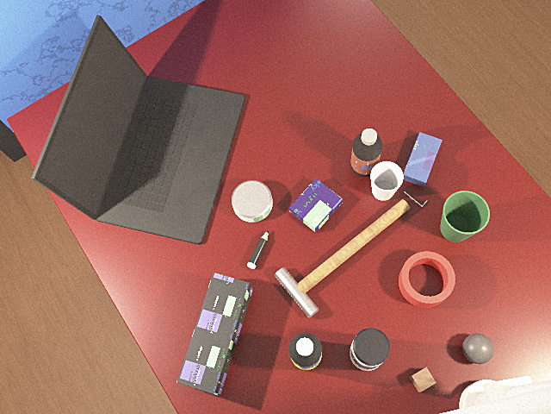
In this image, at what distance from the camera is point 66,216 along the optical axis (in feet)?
4.388

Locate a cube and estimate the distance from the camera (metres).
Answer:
[423,379], 1.147 metres

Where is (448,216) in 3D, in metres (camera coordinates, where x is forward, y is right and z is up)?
(1.276, 0.358, -0.021)

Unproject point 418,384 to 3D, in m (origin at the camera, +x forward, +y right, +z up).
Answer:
(1.145, 0.267, -0.329)

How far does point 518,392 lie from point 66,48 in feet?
3.690

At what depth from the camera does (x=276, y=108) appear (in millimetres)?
1389

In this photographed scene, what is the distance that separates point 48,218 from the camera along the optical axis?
2351 millimetres

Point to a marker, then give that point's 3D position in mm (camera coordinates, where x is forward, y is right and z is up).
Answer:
[257, 251], at (1264, -36, -91)

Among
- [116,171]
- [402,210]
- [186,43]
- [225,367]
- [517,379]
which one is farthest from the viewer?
[186,43]

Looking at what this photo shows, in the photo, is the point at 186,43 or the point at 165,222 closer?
the point at 165,222

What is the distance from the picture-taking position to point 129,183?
133.9 centimetres

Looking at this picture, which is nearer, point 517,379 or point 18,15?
point 517,379

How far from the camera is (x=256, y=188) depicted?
1.291 m

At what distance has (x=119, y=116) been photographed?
1.342 m

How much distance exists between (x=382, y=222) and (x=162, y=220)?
462mm

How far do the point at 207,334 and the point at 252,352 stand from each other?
0.108 m

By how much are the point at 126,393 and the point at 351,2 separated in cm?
147.6

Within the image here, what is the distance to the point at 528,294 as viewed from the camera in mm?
1217

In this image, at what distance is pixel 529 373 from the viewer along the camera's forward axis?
1.169 m
